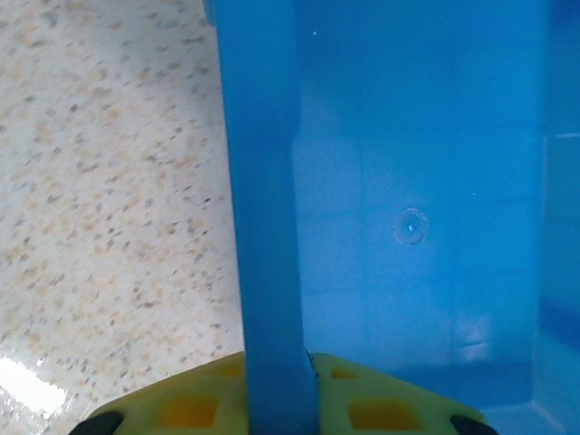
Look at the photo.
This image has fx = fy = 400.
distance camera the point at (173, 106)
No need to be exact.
0.16 metres

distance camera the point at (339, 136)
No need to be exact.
0.16 metres

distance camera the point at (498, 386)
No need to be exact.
0.18 metres

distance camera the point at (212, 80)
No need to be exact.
0.16 metres

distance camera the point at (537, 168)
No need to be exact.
0.17 metres

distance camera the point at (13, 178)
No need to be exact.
0.14 metres

